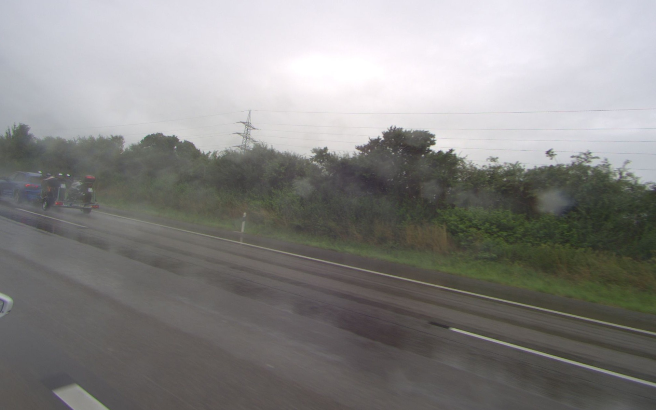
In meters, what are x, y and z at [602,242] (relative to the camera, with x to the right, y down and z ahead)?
(11.49, 1.13, 14.18)

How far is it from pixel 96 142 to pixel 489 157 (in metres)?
44.5

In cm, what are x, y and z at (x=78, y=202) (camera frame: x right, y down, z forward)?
(-1076, -49, 1442)

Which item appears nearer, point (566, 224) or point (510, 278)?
point (510, 278)

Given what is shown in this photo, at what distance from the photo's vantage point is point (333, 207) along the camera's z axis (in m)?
20.9

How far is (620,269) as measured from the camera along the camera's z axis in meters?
13.0

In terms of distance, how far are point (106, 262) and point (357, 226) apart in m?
14.1

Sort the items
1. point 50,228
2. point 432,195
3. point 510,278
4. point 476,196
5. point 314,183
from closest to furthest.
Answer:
point 510,278 → point 50,228 → point 476,196 → point 432,195 → point 314,183

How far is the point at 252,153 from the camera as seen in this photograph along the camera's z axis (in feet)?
88.1

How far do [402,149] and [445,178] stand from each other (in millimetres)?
2993

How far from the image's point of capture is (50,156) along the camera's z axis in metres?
44.0

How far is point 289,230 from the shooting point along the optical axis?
20188 millimetres

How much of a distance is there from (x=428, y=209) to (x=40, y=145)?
5442 centimetres

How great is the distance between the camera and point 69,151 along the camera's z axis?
43956 millimetres

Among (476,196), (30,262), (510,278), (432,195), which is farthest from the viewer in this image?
(432,195)

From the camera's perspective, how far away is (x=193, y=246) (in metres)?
10.2

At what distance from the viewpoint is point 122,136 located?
37.7 m

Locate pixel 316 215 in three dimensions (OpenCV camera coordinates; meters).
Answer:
(-0.75, 0.06, 19.80)

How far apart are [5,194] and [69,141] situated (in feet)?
108

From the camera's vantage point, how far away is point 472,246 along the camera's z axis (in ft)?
53.4

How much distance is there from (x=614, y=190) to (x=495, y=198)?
16.4 ft

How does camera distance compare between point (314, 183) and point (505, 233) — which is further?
point (314, 183)
